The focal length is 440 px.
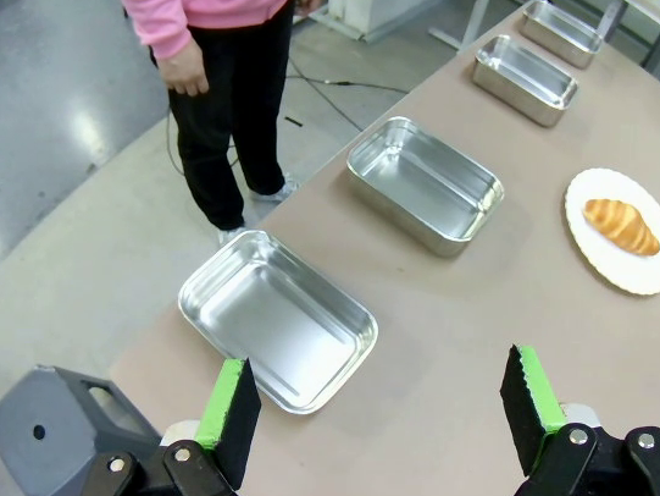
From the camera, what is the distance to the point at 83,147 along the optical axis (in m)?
1.728

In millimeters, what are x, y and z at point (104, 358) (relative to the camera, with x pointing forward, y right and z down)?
(1324, -760, 369)

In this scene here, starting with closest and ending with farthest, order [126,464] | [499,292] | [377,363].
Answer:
[126,464] < [377,363] < [499,292]

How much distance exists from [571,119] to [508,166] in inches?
8.56

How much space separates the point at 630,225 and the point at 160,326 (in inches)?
25.09

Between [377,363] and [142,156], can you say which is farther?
[142,156]

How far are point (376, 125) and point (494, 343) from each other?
0.353 meters

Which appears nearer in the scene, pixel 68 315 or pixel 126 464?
pixel 126 464

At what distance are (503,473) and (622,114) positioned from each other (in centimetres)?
73.3

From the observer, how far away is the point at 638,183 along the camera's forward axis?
0.641m

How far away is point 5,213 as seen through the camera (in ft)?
5.047

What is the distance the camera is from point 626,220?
0.539 m

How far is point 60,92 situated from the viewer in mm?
1898

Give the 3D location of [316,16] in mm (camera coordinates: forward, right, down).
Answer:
(2217, -83, -1275)

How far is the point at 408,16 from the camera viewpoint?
90.82 inches

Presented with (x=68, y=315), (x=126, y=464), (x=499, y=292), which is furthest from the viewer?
(x=68, y=315)

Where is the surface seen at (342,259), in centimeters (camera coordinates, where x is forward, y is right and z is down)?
(52.6, 1.4, 1.4)

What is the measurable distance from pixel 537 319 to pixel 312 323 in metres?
0.277

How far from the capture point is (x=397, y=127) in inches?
22.88

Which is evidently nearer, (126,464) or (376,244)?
(126,464)

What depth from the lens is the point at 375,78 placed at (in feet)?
6.630

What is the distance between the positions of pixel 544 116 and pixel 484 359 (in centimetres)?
43.1

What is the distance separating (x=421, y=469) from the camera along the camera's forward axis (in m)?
0.412
